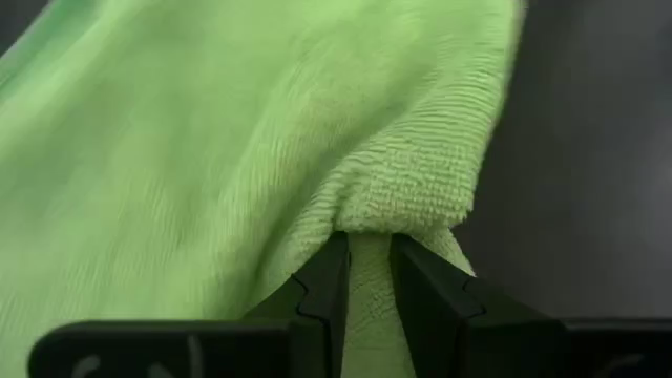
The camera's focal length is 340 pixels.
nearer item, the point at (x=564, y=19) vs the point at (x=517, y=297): point at (x=517, y=297)
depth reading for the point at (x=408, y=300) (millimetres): 87
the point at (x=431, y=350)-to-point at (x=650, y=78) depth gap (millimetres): 57
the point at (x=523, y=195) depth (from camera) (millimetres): 118
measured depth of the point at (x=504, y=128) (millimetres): 123
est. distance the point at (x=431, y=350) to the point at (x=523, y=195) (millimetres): 70
